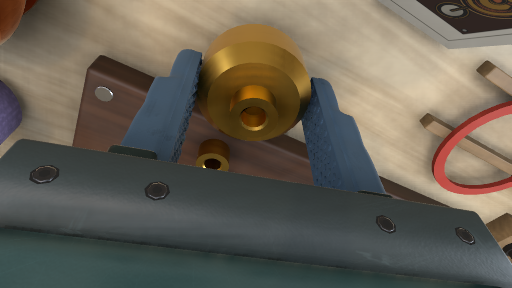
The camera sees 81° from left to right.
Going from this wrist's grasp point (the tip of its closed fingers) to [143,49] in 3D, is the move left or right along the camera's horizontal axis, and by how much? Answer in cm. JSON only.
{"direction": "left", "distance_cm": 6.5}

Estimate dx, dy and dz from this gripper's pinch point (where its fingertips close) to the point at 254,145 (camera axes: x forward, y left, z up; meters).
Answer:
(0.048, 0.000, -0.032)

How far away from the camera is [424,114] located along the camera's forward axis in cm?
20.6

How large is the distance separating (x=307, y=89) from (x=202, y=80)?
4.7cm

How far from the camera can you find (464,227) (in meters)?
0.07

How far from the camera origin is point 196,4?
0.16m

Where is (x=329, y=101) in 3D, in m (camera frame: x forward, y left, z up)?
(0.131, -0.032, 0.019)

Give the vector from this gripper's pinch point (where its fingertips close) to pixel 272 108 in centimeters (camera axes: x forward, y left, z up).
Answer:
(-2.6, -0.8, -1.6)

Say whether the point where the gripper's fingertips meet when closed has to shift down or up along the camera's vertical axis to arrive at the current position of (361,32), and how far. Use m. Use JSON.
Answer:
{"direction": "up", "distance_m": 0.032}

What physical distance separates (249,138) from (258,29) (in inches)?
2.00

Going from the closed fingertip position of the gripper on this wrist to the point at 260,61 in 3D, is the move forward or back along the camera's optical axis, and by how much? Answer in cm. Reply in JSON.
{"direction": "back", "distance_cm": 2.8}

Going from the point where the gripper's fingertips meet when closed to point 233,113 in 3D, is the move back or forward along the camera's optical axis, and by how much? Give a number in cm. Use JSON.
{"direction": "back", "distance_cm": 2.4}

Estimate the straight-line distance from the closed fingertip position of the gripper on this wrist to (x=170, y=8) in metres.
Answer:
0.06

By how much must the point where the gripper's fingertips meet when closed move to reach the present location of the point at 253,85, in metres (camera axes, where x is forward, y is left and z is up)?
(-0.022, 0.000, -0.006)

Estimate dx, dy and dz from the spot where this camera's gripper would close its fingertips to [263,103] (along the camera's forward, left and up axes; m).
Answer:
(-0.027, -0.004, -0.014)

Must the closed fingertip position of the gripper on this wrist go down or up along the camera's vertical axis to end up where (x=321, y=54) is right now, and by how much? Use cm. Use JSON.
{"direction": "up", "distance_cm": 2.2}

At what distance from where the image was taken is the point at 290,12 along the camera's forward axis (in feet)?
0.53

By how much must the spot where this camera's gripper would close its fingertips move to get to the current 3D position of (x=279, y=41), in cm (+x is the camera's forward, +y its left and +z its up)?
(-2.1, -1.1, 1.3)

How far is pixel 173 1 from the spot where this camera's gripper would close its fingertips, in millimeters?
62
